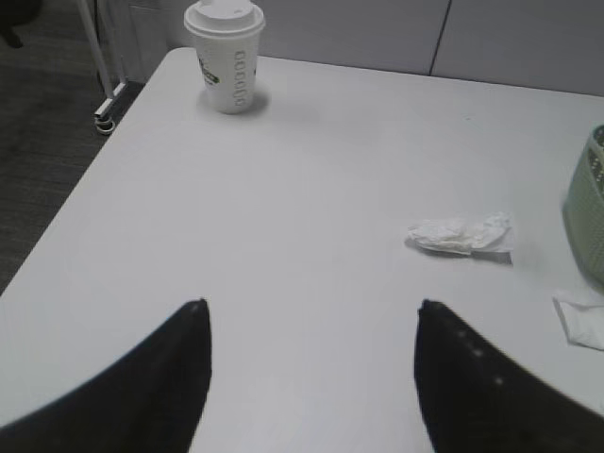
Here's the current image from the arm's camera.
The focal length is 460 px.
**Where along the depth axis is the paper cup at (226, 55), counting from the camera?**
The camera is 53.6 centimeters from the paper cup at (226, 55).

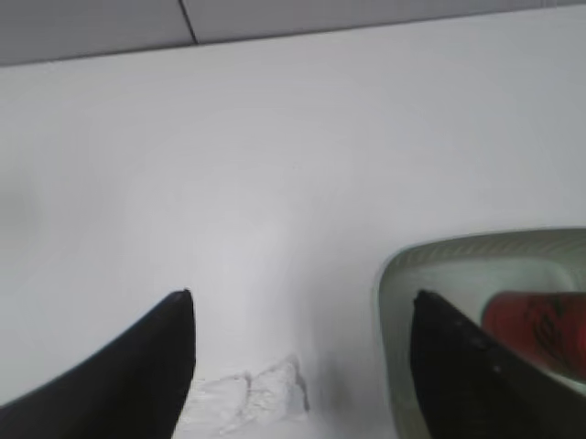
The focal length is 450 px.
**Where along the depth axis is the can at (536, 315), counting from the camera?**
The camera is 32.8 centimeters from the can at (536, 315).

